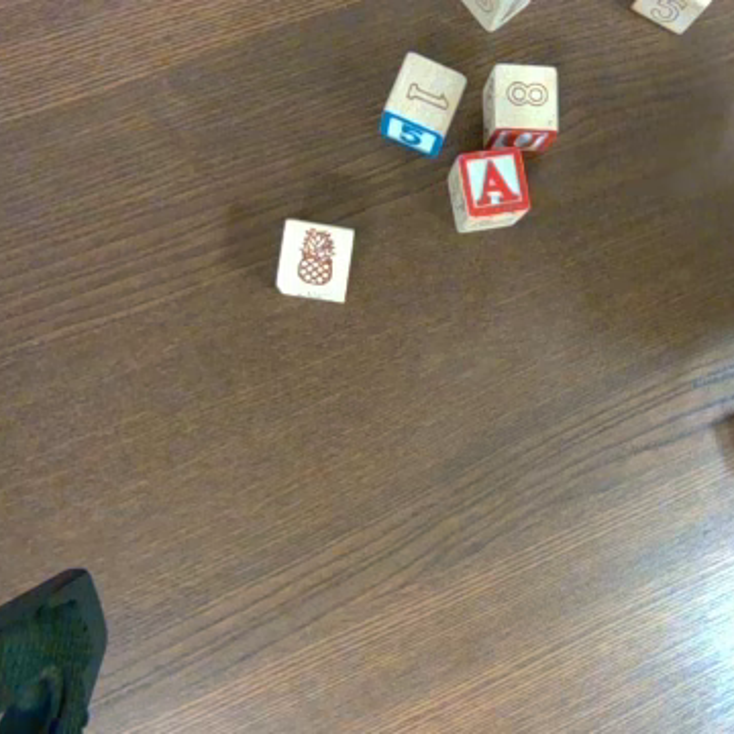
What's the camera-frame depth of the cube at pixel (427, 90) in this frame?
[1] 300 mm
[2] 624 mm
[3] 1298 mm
1
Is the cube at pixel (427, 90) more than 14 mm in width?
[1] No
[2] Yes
2
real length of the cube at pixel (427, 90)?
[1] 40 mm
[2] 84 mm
1
